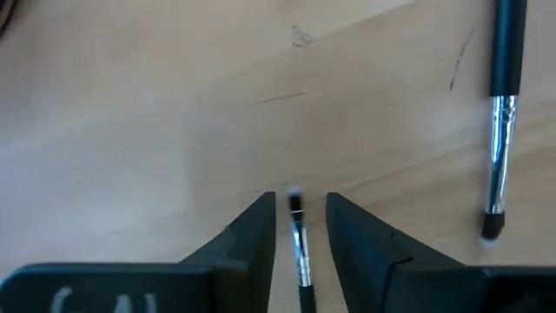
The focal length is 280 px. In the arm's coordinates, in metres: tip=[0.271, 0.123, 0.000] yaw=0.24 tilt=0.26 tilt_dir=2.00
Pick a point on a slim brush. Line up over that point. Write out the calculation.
Slim brush: pixel (301, 253)
Where the gripper would land: (305, 208)
Gap right in the image ≈ -0.002 m
Gap up in the image ≈ -0.017 m
Image right, in the arm's axes = (cos(yaw), sin(yaw)) = (cos(0.24), sin(0.24)) = (0.971, 0.238)
Image up, in the arm's axes = (-sin(yaw), cos(yaw)) = (-0.238, 0.971)
Move = gap right × image right + gap up × image up = -0.002 × (0.971, 0.238) + (-0.017) × (-0.238, 0.971) = (0.002, -0.017) m
New position = tip + move = (0.271, 0.123) + (0.002, -0.017) = (0.273, 0.106) m
Length of the move = √(0.002² + (-0.017)²) = 0.017 m
Lined up before the move (within 0.02 m)? 0.017 < 0.02, so yes
